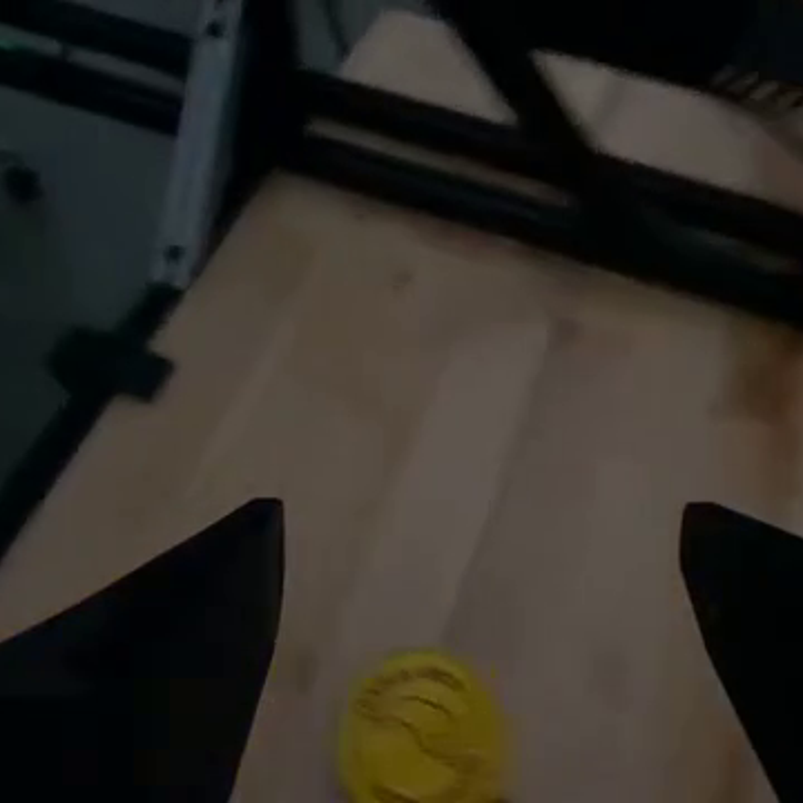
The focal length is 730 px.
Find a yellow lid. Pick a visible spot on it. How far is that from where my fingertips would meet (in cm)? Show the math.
Where the fingertips would meet: at (493, 527), depth ≈ 10.9 cm
Yellow lid: at (424, 726), depth ≈ 20.1 cm
Ahead = object depth - fingertip depth = 20.1 - 10.9 = 9.2 cm
Right of the fingertips ≈ -1.0 cm
Down from the fingertips ≈ 7.1 cm
Straight-line distance = √(ahead² + right² + down²) = √(9.2² + (-1.0)² + 7.1²) = 11.7 cm
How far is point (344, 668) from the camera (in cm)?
31.2
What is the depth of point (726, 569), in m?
0.094
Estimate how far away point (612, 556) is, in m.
0.344
